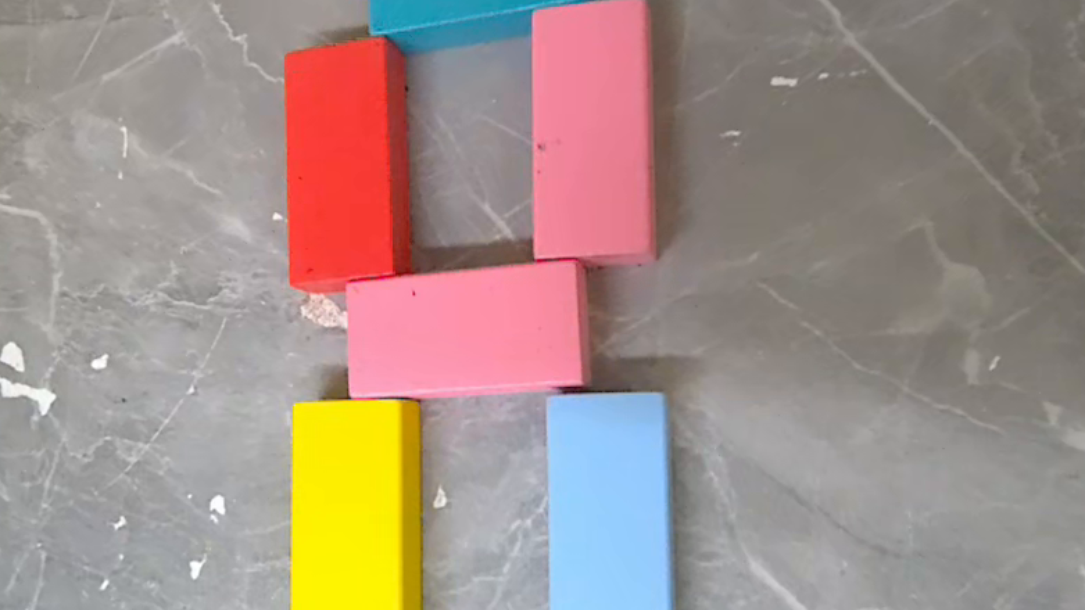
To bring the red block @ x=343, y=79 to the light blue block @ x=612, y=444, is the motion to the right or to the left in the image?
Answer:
right
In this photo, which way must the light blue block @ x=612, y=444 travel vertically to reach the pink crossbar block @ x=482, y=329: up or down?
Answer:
up
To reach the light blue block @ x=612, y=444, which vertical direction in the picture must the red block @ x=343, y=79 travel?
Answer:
down
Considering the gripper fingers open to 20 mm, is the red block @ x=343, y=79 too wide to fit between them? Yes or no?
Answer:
yes
